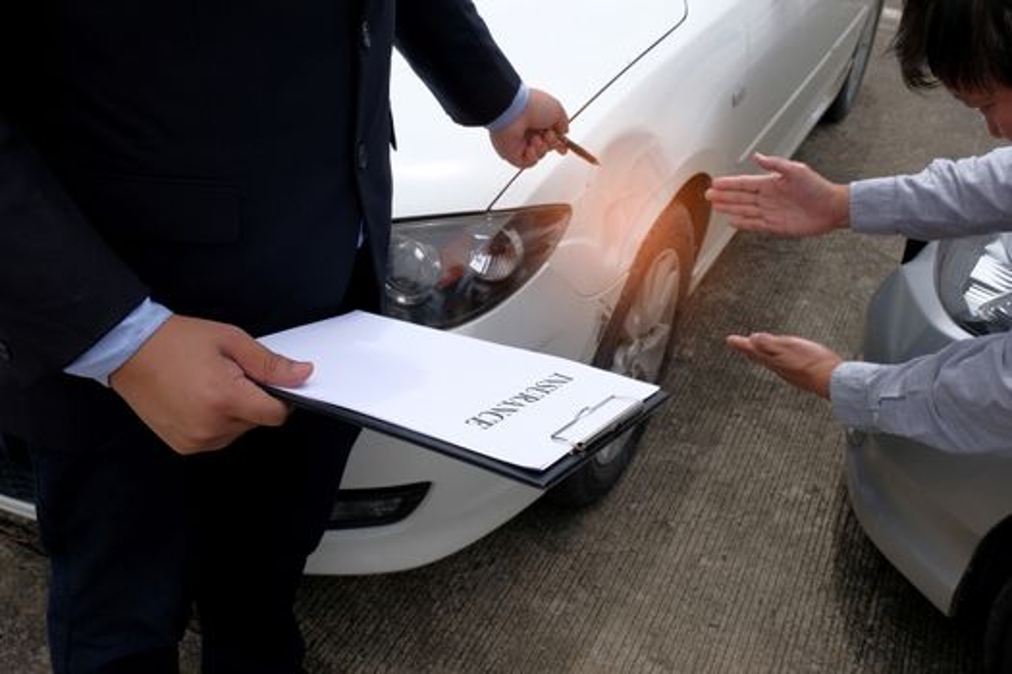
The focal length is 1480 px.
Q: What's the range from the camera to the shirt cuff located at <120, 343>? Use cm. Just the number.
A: 116.2
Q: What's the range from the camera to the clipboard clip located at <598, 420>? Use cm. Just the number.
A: 118.1
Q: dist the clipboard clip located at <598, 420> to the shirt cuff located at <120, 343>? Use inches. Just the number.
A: 15.0
